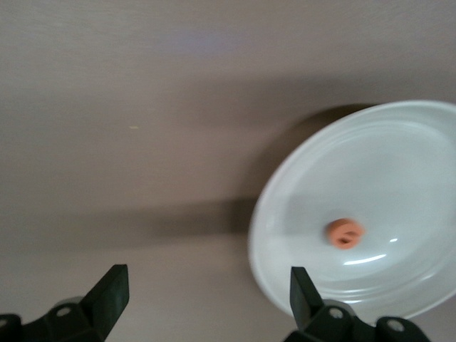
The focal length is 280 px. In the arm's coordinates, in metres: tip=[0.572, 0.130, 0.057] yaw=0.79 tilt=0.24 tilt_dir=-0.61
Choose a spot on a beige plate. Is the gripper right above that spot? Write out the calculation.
Beige plate: pixel (400, 163)
Spot straight below the gripper: (212, 220)
Gap right in the picture ≈ 0.142 m
Gap up in the picture ≈ 0.045 m
Picture right, in the arm's axes = (cos(yaw), sin(yaw)) = (cos(0.79), sin(0.79)) = (0.704, 0.710)
Picture up, in the arm's axes = (-sin(yaw), cos(yaw)) = (-0.710, 0.704)
Move = gap right * picture right + gap up * picture up = 0.142 * (0.704, 0.710) + 0.045 * (-0.710, 0.704) = (0.068, 0.132) m
Goal = tip + move = (0.572, 0.130) + (0.068, 0.132) = (0.640, 0.262) m
Length of the move = sqrt(0.068^2 + 0.132^2) = 0.148 m
Lined up (within 0.02 m)? 0.148 >= 0.02, so no
